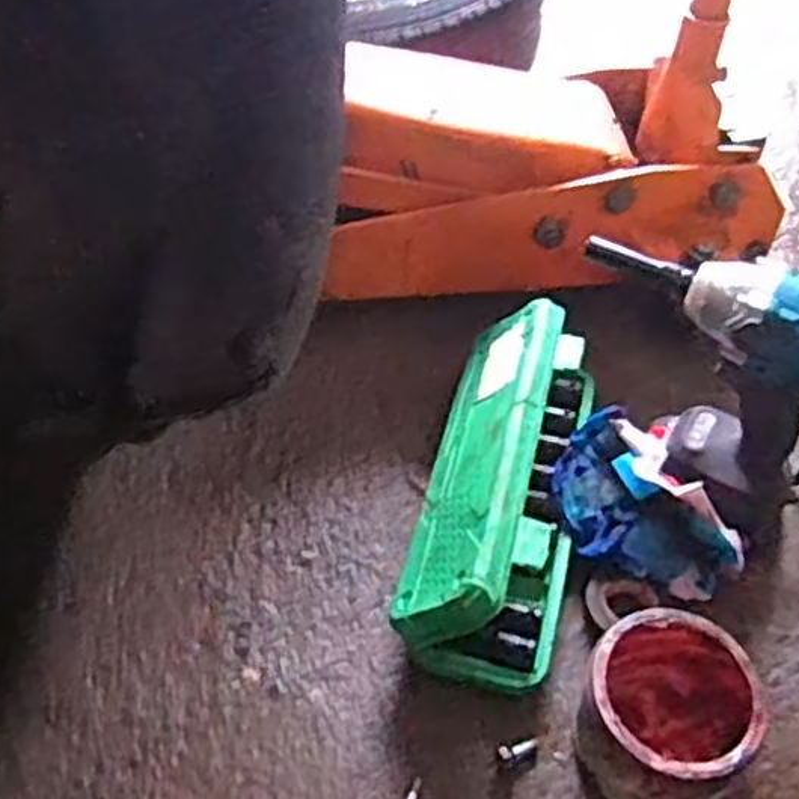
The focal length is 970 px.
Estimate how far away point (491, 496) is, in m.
0.661
